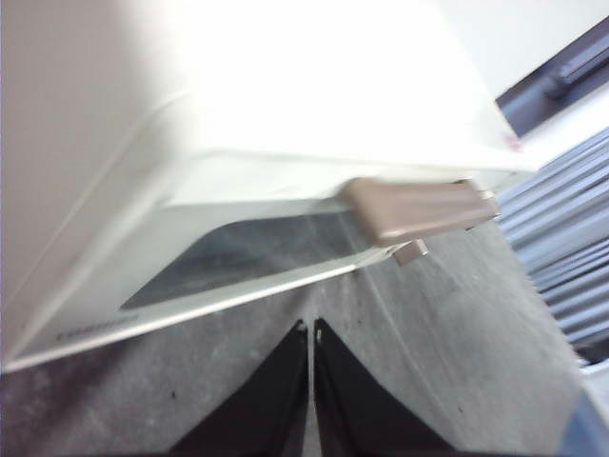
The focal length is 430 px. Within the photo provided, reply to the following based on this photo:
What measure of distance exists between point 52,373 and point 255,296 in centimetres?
14.0

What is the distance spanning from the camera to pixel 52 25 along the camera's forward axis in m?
0.118

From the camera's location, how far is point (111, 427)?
0.240 metres

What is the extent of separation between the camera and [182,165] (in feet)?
0.333

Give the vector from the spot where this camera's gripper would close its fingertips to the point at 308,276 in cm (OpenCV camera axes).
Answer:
(-0.2, 1.3, 23.2)

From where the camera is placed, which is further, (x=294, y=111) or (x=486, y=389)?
(x=486, y=389)

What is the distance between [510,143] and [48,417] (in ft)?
1.153

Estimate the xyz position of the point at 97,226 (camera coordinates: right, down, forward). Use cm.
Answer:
(-5.7, -0.1, 11.6)

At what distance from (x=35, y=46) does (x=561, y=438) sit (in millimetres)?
758

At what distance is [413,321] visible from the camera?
1.679 feet

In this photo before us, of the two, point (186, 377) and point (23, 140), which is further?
point (186, 377)

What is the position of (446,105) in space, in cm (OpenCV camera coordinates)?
(8.1, -7.4, 25.9)

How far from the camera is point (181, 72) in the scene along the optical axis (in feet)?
0.324

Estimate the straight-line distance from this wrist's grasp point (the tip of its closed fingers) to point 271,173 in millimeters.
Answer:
45

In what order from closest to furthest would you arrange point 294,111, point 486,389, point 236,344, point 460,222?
point 294,111
point 460,222
point 236,344
point 486,389

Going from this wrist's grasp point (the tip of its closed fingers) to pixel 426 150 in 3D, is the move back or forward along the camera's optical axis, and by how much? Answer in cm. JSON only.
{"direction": "forward", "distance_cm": 6.2}

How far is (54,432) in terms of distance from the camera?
220 millimetres

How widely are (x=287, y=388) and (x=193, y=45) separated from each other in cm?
8.3

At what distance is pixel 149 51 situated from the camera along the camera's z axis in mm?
98

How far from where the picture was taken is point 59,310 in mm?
154

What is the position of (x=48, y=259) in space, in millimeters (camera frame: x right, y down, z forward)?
(-81, 9, 134)

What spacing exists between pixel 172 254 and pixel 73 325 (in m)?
0.061

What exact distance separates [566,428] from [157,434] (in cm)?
64.9

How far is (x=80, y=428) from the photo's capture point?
22.9cm

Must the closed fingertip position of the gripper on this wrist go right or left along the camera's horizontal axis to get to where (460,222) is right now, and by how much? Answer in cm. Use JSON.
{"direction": "right", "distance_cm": 7.4}

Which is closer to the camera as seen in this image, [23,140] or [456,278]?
[23,140]

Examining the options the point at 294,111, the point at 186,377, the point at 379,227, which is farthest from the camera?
the point at 186,377
